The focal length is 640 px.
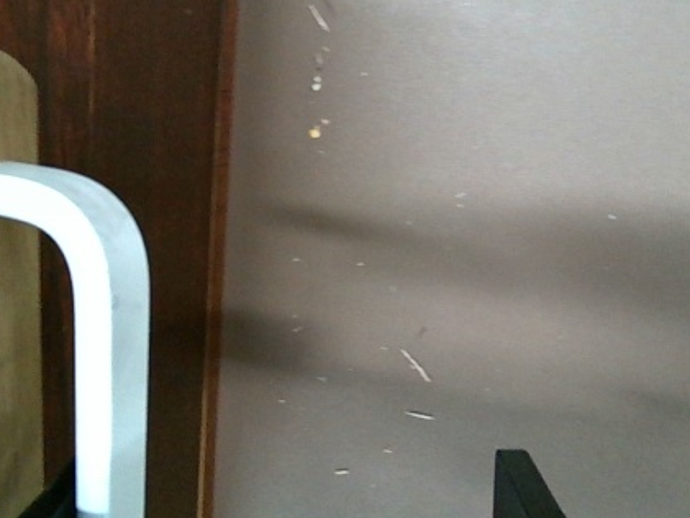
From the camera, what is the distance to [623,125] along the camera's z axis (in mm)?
217

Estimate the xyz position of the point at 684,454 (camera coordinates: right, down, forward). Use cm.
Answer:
(12.8, 7.4, 24.0)

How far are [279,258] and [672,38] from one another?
0.549 feet

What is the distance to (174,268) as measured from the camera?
23.8 centimetres

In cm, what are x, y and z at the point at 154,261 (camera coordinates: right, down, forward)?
(-6.7, 0.1, 22.4)

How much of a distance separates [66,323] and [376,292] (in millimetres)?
127

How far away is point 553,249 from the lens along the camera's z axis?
0.235m

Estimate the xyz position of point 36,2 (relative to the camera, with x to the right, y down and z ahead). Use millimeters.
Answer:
(-71, -59, 143)

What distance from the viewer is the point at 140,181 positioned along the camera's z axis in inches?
8.03

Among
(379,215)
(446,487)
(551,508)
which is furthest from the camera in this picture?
(446,487)

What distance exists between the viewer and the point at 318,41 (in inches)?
9.47

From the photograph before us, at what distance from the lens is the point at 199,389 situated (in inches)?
10.98

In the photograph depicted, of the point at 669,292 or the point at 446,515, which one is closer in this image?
the point at 669,292

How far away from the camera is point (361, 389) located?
0.273 m

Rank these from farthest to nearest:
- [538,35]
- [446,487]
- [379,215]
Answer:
1. [446,487]
2. [379,215]
3. [538,35]

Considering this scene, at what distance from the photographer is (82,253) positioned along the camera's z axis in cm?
11.3

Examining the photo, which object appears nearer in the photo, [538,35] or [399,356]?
[538,35]

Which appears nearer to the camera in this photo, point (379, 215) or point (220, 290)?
point (379, 215)

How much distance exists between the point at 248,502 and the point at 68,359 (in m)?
0.166

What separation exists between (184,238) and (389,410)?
11.1cm

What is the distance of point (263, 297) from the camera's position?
0.905 ft

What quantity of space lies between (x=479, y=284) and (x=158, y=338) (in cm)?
12.3

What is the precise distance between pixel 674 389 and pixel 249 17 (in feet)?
0.705
